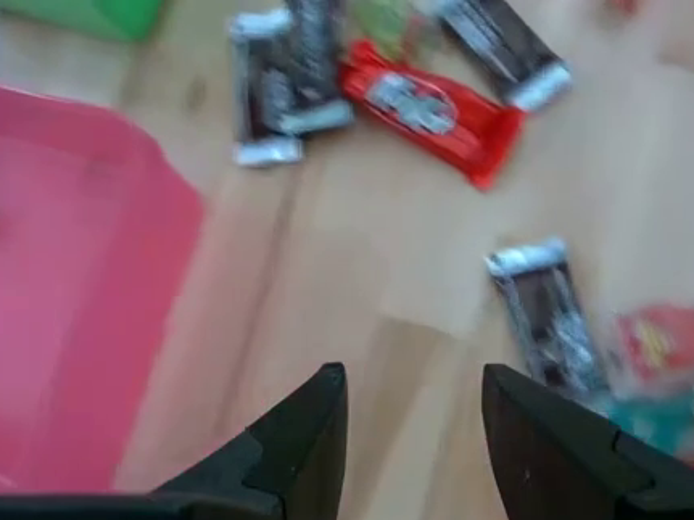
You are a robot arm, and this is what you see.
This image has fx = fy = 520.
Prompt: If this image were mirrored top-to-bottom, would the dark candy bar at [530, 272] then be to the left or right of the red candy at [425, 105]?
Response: right

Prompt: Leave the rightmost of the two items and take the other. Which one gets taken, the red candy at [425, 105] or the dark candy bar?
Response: the red candy

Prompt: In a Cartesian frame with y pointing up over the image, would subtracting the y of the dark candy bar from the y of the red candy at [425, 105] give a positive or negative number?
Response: positive

